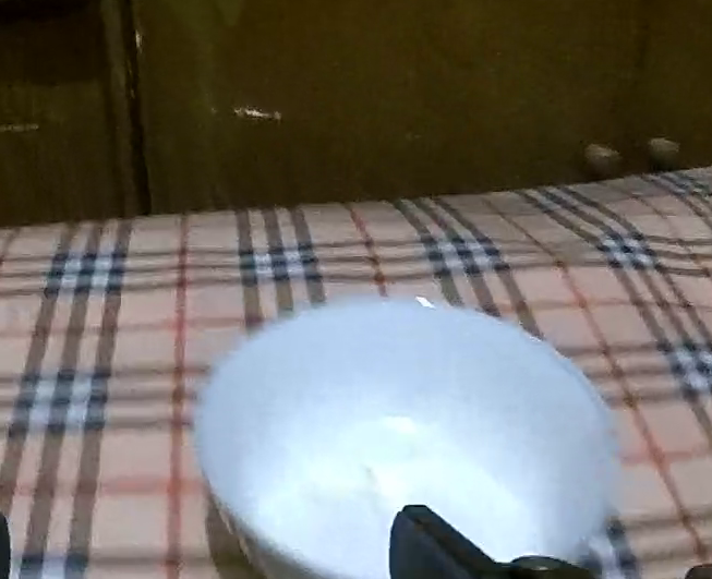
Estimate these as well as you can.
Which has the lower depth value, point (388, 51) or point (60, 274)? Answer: Point (60, 274) is closer.
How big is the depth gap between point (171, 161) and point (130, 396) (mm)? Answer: 248 mm, approximately.
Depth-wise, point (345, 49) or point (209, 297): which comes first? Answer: Point (209, 297) is closer.
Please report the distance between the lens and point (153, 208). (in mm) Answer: Its depth is about 591 mm.
